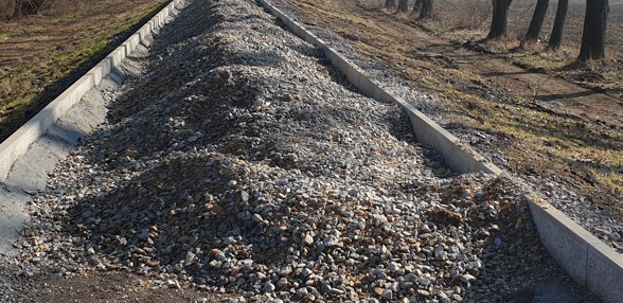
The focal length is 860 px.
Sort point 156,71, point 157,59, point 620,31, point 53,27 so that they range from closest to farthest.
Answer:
point 156,71
point 157,59
point 53,27
point 620,31

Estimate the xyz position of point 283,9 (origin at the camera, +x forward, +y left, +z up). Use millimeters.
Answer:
(26131, 840, 4301)

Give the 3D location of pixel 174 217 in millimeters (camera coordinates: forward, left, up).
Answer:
(5978, 946, -458)

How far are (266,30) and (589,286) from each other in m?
11.7

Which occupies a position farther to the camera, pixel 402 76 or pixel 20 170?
pixel 402 76

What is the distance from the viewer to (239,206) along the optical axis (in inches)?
229

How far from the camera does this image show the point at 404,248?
538 cm

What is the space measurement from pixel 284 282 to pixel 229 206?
0.97m

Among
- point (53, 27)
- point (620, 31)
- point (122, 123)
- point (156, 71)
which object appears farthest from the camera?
point (620, 31)

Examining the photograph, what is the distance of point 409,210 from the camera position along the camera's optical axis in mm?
5870

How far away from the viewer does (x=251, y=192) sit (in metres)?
5.94

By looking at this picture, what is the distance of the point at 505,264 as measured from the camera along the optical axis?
5338 mm

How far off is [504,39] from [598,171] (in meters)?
15.7

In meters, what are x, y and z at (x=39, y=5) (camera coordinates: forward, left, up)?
(32.67, 10.15, 5.44)

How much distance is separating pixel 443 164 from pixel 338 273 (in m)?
2.94

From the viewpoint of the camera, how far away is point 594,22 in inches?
717

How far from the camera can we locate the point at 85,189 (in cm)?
705

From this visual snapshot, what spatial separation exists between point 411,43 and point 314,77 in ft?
37.3

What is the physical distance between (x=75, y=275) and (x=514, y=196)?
2.94 meters

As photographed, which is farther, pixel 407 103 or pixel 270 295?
pixel 407 103

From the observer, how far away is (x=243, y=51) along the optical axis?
1175cm

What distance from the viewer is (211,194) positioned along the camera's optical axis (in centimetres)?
608

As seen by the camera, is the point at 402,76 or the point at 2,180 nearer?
the point at 2,180
